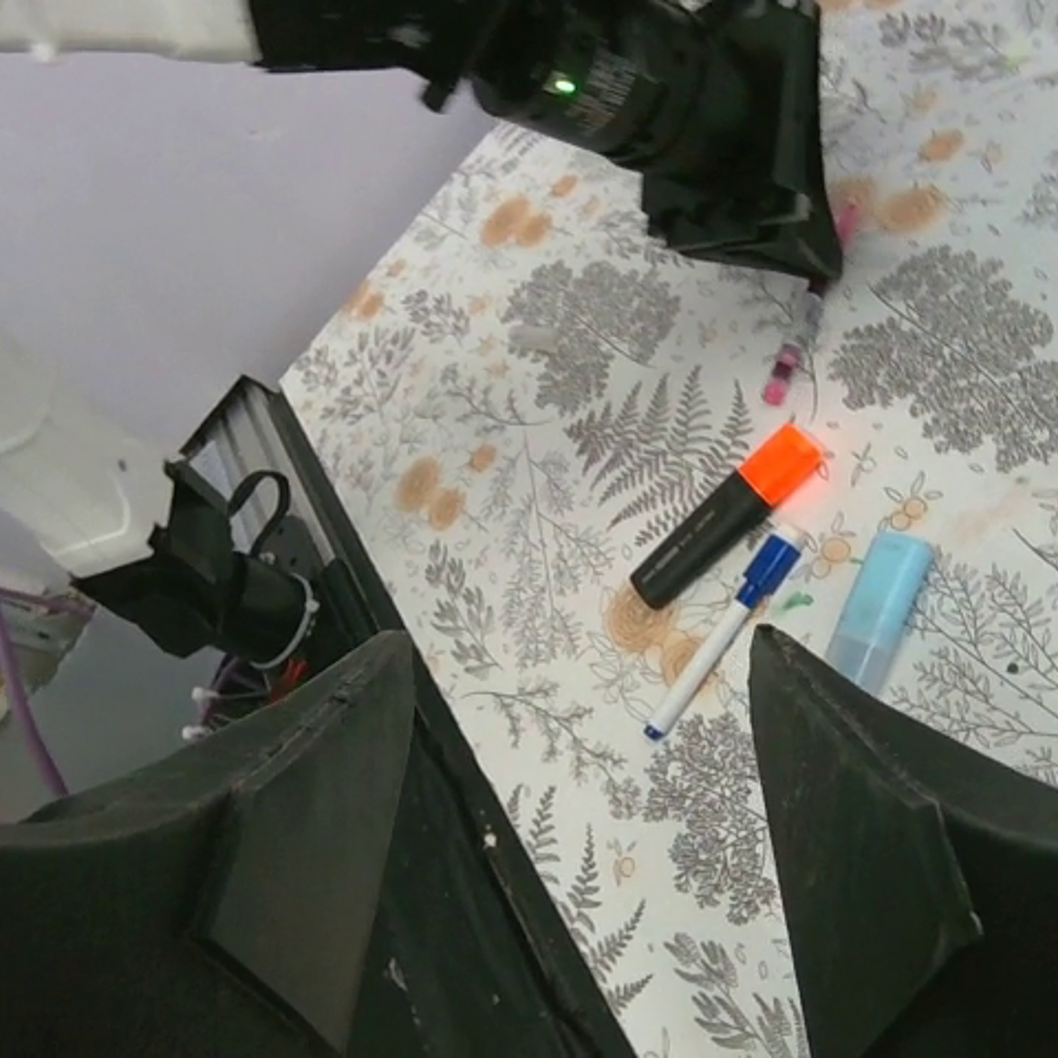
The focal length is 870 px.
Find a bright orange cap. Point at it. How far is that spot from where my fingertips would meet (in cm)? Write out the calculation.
Where the fingertips would meet: at (581, 650), depth: about 14.9 cm
Bright orange cap: at (776, 468), depth: about 38.9 cm
Forward = object depth - fingertip depth = 38.9 - 14.9 = 24.0 cm
Right of the fingertips: about 8.6 cm
Down from the fingertips: about -5.1 cm
Straight-line distance = sqrt(forward^2 + right^2 + down^2) = sqrt(24.0^2 + 8.6^2 + (-5.1)^2) = 26.0 cm
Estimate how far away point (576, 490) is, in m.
0.48
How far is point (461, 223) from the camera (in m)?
0.68
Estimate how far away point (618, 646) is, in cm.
41.7
